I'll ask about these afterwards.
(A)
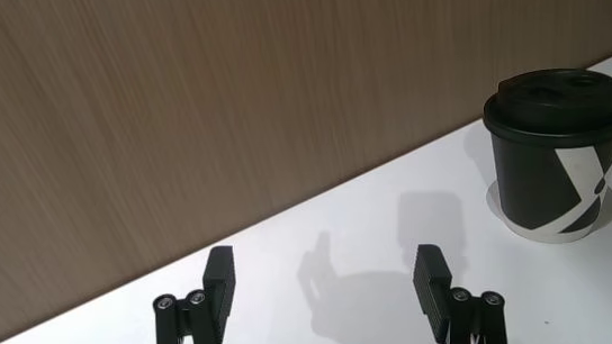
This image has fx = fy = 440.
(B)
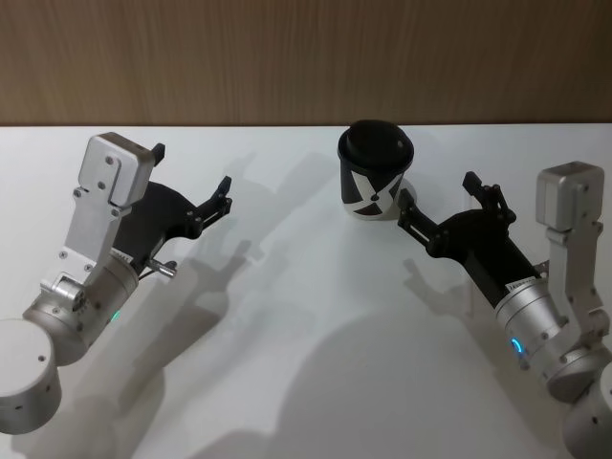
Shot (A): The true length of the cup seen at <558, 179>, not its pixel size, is 12 cm.
